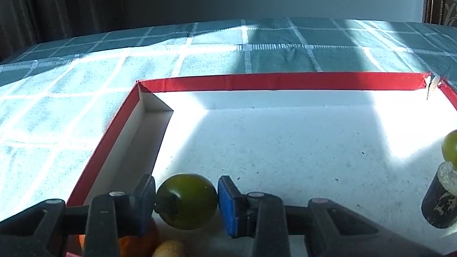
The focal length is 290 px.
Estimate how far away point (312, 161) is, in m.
0.21
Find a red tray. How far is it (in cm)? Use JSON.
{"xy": [273, 83], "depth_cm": 26.4}
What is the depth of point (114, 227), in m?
0.08
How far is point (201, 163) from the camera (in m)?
0.22
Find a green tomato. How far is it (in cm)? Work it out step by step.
Pixel: (187, 201)
Edge pixels: (184, 230), (187, 173)
Size in pixels = sqrt((187 - 184)^2 + (230 - 173)^2) = 57 px
Actual size: about 3.0 cm
Depth = focal length * actual size / size in pixels = 290 * 3.0 / 57 = 15.3 cm
